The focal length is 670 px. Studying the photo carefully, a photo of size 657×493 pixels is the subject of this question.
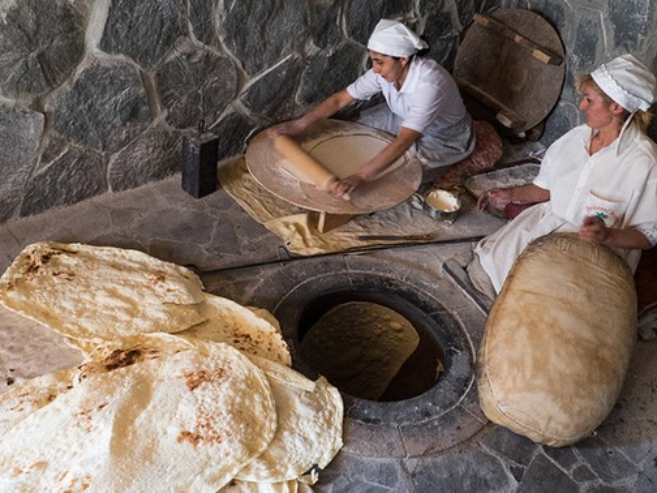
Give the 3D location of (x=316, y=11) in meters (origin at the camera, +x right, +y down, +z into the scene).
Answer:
(-0.08, -1.52, 4.37)

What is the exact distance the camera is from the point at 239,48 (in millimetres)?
4158

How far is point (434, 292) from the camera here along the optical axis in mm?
3794

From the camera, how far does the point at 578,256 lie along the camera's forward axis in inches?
132

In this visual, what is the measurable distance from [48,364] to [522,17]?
4.13 m

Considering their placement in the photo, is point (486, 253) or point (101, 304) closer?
point (101, 304)

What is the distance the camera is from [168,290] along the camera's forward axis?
3.33 metres

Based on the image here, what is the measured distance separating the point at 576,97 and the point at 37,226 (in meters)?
3.78

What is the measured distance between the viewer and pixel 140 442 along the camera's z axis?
8.46ft

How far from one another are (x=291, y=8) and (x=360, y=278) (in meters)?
1.76

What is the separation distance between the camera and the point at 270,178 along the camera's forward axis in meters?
3.93

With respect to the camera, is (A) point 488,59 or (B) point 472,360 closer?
(B) point 472,360

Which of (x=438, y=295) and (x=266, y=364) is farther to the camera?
(x=438, y=295)

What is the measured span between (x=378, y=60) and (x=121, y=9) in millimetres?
1477

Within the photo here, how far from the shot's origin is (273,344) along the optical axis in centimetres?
319

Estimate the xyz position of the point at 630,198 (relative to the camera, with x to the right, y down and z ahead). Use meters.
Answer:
(1.52, -0.24, 3.43)

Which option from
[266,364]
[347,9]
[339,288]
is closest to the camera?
[266,364]

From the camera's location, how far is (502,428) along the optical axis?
3115mm

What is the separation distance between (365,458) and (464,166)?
255cm

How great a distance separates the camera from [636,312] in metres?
3.35

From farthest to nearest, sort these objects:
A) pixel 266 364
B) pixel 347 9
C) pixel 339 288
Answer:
pixel 347 9, pixel 339 288, pixel 266 364

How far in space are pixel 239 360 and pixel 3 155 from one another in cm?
177

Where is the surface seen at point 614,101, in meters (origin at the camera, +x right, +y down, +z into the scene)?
(1.37, -0.70, 3.25)
